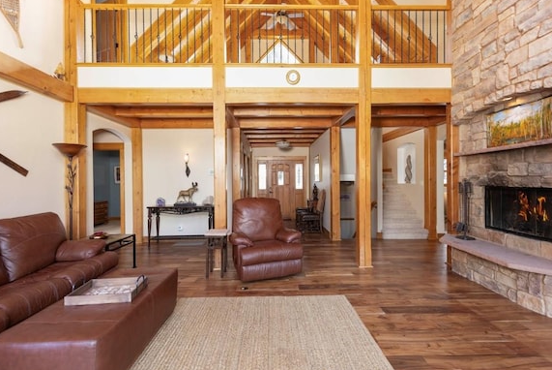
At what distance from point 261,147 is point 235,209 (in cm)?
648

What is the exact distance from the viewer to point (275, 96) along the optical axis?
4345mm

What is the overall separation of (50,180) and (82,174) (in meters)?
0.47

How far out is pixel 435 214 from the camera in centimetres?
644

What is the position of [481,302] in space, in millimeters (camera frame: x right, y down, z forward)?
(2158, 1230, 3062)

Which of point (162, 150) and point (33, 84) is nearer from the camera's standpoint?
point (33, 84)

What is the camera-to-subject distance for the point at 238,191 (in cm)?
674

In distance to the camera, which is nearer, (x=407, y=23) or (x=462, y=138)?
(x=462, y=138)

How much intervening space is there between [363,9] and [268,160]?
268 inches

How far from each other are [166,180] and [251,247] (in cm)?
358

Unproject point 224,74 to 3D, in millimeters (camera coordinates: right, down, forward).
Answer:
(-723, -1580, 4342)

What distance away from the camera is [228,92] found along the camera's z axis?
435 centimetres

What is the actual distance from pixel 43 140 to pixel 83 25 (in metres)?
1.84

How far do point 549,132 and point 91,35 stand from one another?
602 cm

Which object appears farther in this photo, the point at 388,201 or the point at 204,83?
the point at 388,201

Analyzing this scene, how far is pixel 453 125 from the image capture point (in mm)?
4282

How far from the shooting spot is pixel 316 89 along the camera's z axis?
4.35 m

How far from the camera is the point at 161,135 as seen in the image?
664 cm

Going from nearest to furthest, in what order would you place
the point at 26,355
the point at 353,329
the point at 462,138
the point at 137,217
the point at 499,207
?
the point at 26,355 < the point at 353,329 < the point at 499,207 < the point at 462,138 < the point at 137,217

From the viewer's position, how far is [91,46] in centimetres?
489

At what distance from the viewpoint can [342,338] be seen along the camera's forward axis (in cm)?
239

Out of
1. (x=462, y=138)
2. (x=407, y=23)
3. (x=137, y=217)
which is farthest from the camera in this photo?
(x=137, y=217)

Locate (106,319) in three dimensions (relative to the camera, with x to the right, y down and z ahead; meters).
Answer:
(-1.03, 0.82, 1.89)
